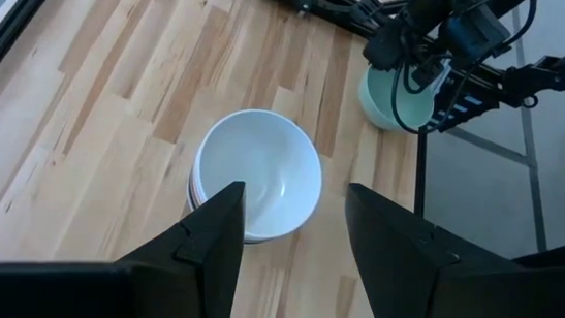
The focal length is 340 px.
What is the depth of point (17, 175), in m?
0.445
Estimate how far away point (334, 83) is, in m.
0.682
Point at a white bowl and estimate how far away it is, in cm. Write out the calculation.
Position in the image: (258, 152)
Edges: (203, 140), (313, 209)
Size in pixels = √((313 − 203)² + (209 − 140)²) = 130 px
True size ≈ 15.3 cm
Distance from the camera = focal length × true size ÷ size in pixels = 340 × 15.3 ÷ 130 = 40.0 cm
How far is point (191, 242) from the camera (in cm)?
6.7
